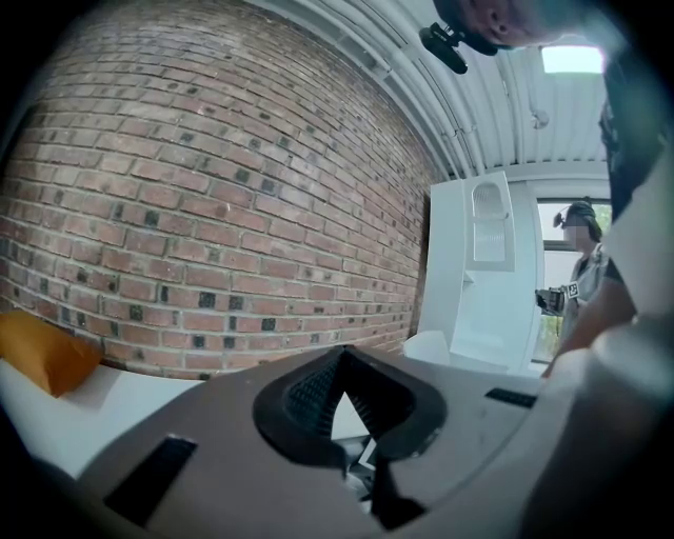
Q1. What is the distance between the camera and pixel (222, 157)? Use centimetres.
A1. 32.6 centimetres

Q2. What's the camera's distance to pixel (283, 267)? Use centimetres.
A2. 46.9 centimetres

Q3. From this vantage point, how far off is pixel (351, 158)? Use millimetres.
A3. 616 millimetres

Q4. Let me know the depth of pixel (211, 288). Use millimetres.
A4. 343 millimetres

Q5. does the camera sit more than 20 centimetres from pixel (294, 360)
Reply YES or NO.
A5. NO

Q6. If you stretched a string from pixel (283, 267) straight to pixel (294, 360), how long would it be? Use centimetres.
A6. 41.6 centimetres

